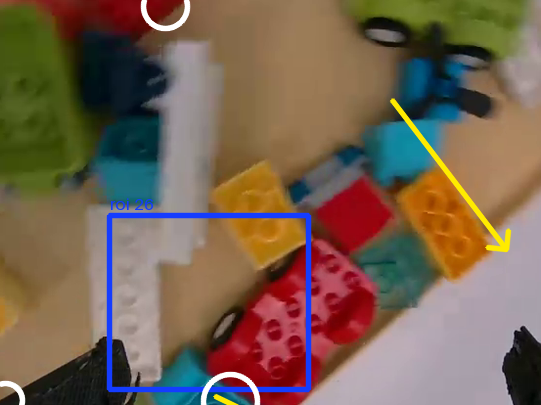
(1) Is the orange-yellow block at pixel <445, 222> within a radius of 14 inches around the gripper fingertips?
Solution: yes
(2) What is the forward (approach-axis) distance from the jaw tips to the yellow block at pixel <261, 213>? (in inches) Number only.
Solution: 4.3
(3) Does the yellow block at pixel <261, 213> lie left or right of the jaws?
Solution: left
